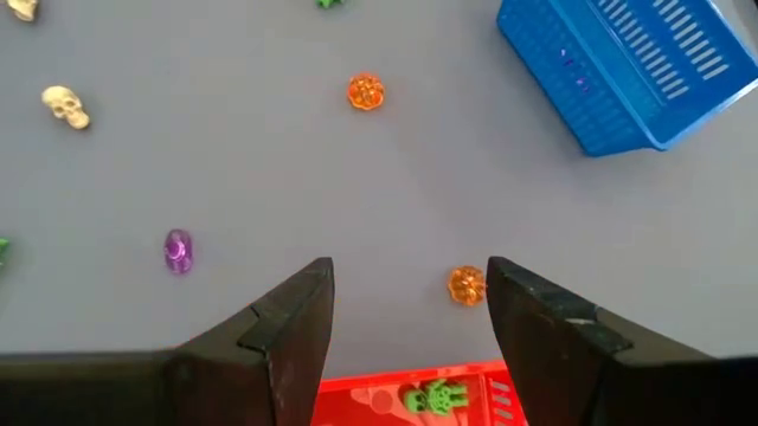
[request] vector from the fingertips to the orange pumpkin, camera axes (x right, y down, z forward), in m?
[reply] (0.042, 0.025, 0.123)
